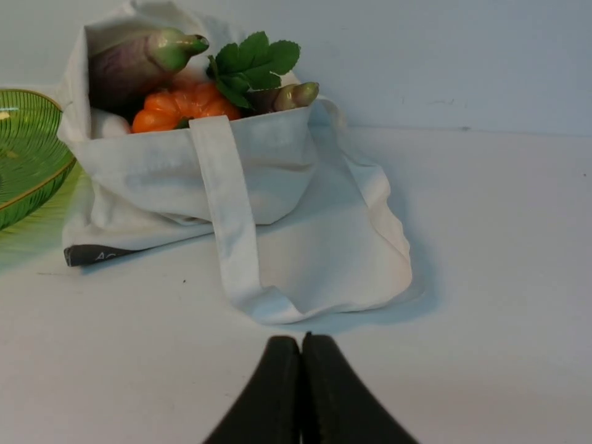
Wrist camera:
How far does the plate near (29, 197) sit from pixel (535, 399)? Answer: about 33.4 centimeters
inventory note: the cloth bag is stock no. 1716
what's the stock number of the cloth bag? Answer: Stock no. 1716
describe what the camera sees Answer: A white cloth bag holding eggplants, an orange pumpkin-like vegetable and a green leafy sprig sits on a white surface next to a green dish, with a dark gripper at the bottom.
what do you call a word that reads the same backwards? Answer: It's called a palindrome.
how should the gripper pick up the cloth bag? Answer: Grab it by the strap and lift slowly while keeping the opening up so nothing falls out.
So how far away from us is the plate near (29, 197) in this picture? Answer: about 37.4 centimeters
Depth check: which is nearer the camera, pixel (433, 219) or the dark label near (92, 253)? Answer: the dark label near (92, 253)
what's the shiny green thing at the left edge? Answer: It looks like a green ribbed dish or bowl, partly out of frame.
